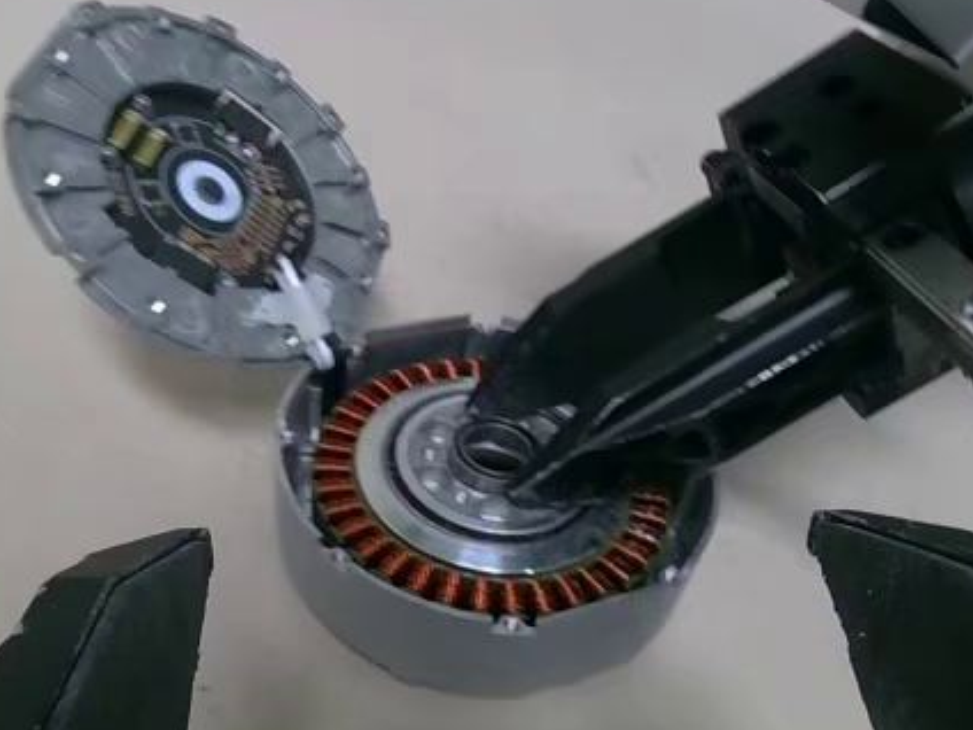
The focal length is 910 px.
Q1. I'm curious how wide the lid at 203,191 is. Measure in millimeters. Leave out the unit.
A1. 85

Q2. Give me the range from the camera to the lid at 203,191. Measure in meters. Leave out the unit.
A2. 0.201

